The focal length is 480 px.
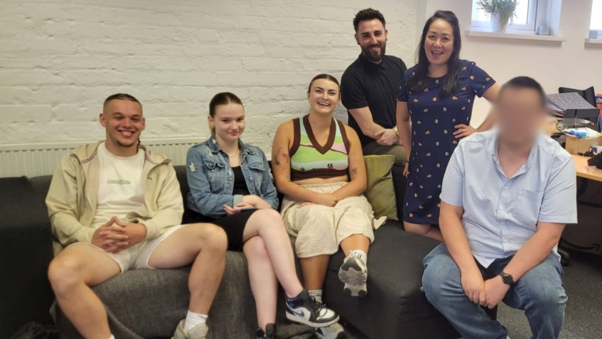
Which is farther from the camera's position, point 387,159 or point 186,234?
point 387,159

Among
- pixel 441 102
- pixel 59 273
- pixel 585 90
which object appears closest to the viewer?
pixel 59 273

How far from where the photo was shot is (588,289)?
8.14 ft

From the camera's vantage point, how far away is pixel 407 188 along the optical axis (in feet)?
7.64

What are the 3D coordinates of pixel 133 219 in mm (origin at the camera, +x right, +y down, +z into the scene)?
(-662, 198, 1903)

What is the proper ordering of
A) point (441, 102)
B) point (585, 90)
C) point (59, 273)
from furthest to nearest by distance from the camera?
1. point (585, 90)
2. point (441, 102)
3. point (59, 273)

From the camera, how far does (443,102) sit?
2.09 m

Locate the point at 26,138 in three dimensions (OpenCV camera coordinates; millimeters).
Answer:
(-1360, -153, 2395)

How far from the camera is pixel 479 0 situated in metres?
3.59

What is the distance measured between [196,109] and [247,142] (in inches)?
14.8

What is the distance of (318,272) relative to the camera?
203cm

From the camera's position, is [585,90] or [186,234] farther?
[585,90]

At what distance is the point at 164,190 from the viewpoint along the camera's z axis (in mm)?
2080

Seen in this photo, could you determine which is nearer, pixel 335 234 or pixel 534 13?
pixel 335 234

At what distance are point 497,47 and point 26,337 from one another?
3409 millimetres

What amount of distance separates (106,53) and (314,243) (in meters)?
1.46

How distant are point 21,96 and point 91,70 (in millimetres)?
345

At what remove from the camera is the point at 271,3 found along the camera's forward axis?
2.83m

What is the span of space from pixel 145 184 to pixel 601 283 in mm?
2369

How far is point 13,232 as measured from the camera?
66.6 inches

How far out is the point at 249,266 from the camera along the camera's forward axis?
198 centimetres

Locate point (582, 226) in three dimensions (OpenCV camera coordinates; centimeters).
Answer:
(179, 37, 308)

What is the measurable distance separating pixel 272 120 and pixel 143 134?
2.53ft
